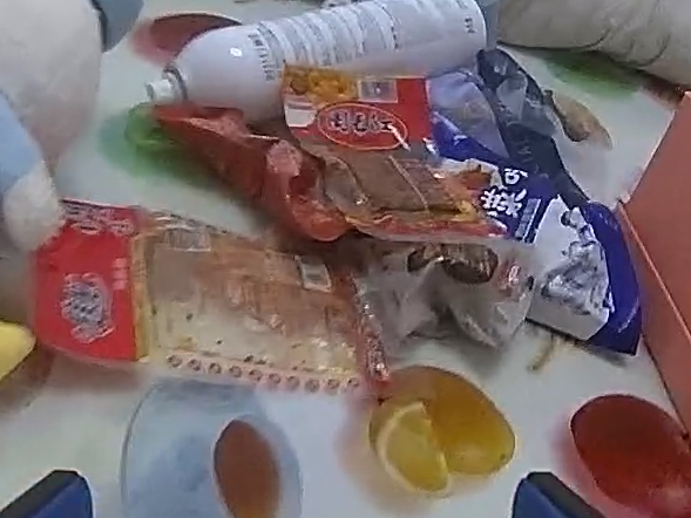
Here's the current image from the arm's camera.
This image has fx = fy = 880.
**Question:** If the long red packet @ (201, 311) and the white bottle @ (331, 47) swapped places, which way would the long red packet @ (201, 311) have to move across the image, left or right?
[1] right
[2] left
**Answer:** 1

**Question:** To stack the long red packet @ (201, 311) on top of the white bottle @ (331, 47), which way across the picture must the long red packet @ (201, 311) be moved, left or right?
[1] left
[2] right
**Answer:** 2

